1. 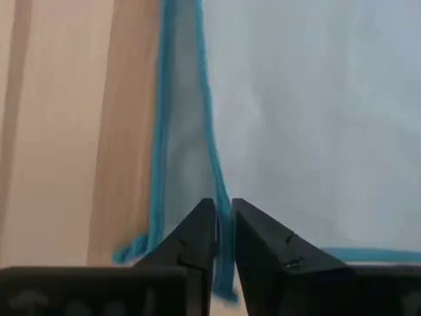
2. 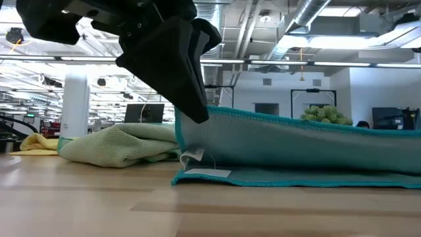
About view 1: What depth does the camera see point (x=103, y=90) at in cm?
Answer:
~13 centimeters
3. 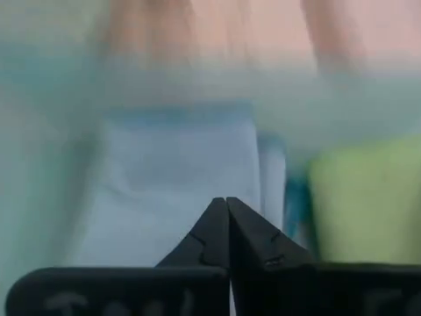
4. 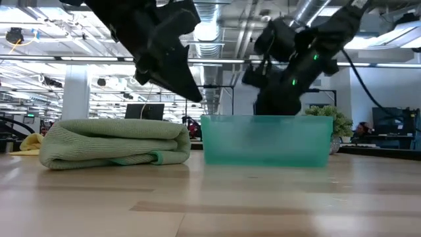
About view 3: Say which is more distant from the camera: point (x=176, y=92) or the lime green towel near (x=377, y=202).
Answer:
Point (x=176, y=92)
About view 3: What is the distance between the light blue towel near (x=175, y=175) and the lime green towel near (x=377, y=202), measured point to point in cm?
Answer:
~10 centimeters
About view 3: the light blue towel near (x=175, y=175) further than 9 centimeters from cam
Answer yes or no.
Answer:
Yes
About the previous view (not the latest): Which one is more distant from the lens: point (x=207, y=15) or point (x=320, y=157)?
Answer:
Point (x=207, y=15)
